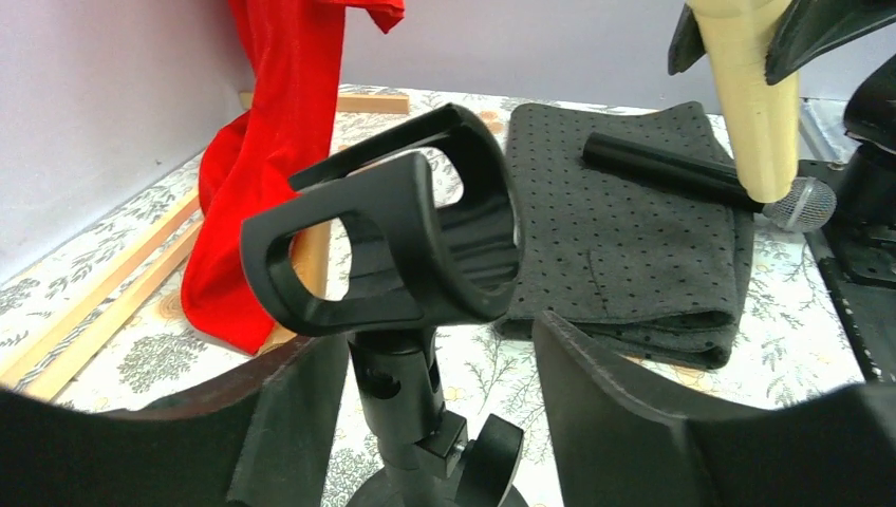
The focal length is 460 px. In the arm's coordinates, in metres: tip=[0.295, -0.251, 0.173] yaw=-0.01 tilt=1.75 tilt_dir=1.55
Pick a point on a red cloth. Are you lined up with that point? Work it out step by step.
Red cloth: pixel (272, 143)
Where the gripper would land if it went straight down: below the picture
Gap right in the picture ≈ -0.156 m
Gap up in the picture ≈ 0.262 m
Picture right, in the arm's axes = (cos(yaw), sin(yaw)) = (cos(-0.01), sin(-0.01)) = (1.000, -0.010)
Picture up, in the arm's axes = (-sin(yaw), cos(yaw)) = (0.010, 1.000)
Move = gap right × picture right + gap up × picture up = -0.156 × (1.000, -0.010) + 0.262 × (0.010, 1.000) = (-0.153, 0.264) m
New position = tip + move = (0.295, -0.251) + (-0.153, 0.264) = (0.142, 0.013) m
Length of the move = √((-0.153)² + 0.264²) = 0.305 m
Lined up (within 0.02 m)? 0.305 ≥ 0.02, so no
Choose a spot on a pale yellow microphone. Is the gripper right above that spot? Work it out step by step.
Pale yellow microphone: pixel (735, 21)
Where the gripper would land if it went straight down: below the picture
Gap right in the picture ≈ 0.121 m
Gap up in the picture ≈ 0.096 m
Picture right, in the arm's axes = (cos(yaw), sin(yaw)) = (cos(-0.01), sin(-0.01)) = (1.000, -0.010)
Picture up, in the arm's axes = (-sin(yaw), cos(yaw)) = (0.010, 1.000)
Move = gap right × picture right + gap up × picture up = 0.121 × (1.000, -0.010) + 0.096 × (0.010, 1.000) = (0.122, 0.095) m
New position = tip + move = (0.295, -0.251) + (0.122, 0.095) = (0.417, -0.156) m
Length of the move = √(0.122² + 0.095²) = 0.155 m
Lined up (within 0.02 m)? 0.155 ≥ 0.02, so no
